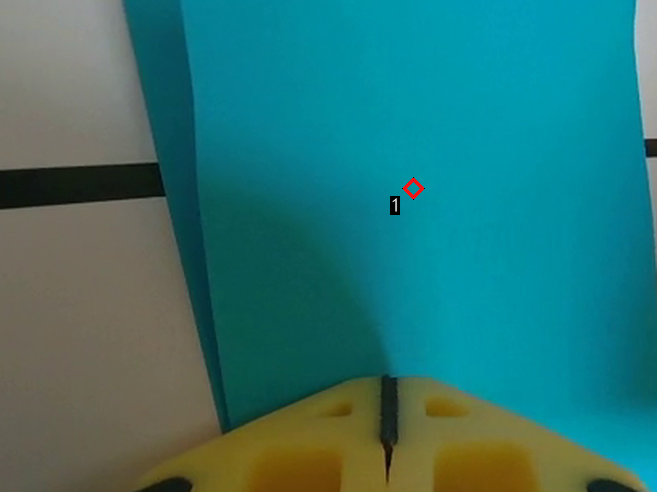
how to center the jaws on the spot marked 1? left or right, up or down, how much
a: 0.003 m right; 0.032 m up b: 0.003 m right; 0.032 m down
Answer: a
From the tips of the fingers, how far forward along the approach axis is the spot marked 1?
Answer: 0.008 m.
